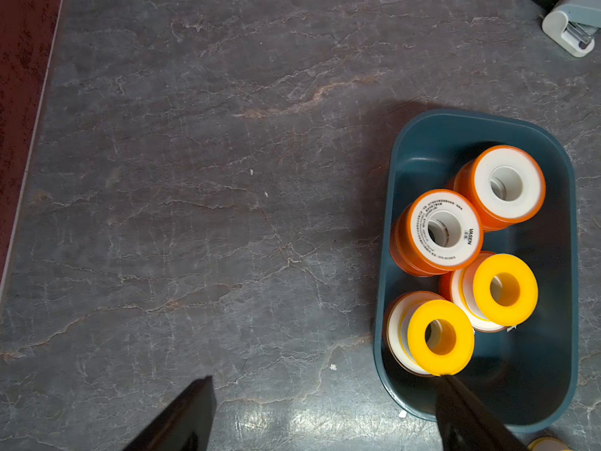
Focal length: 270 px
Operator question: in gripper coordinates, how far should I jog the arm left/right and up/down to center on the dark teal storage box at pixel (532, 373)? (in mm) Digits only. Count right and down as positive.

(+189, +124)

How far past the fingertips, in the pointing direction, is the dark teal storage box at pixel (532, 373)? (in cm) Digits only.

10.3

